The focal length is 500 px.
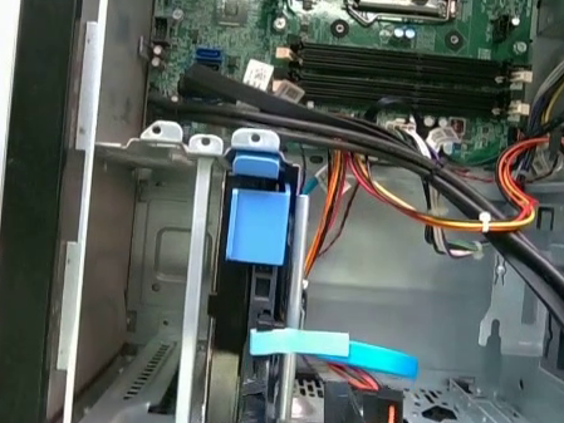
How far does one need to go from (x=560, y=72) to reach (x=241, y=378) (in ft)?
0.90

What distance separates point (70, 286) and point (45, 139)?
50 mm

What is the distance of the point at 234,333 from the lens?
0.18 m

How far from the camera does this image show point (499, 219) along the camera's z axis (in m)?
0.25

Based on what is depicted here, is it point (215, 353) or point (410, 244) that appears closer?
point (215, 353)

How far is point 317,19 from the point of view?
31.8cm

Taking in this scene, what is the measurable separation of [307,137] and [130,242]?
144 millimetres

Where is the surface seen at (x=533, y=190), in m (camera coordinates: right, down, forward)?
(0.149, -0.013, 0.297)

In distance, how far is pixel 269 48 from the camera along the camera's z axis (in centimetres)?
31.7

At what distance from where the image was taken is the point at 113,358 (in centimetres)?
27.7

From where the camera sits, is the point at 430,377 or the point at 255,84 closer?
the point at 255,84

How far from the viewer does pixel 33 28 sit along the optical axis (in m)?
0.16

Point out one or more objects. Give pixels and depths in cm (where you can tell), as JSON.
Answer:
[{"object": "disk", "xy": [256, 226], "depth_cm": 17.9}, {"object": "light-blue flat cable", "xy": [333, 350]}]

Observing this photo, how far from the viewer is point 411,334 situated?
0.34 m

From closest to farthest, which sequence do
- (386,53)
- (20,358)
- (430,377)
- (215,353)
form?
(20,358), (215,353), (386,53), (430,377)

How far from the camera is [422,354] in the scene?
34.0 cm

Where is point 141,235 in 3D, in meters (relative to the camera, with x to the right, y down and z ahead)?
(-0.094, 0.016, 0.328)

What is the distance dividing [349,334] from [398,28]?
8.06 inches
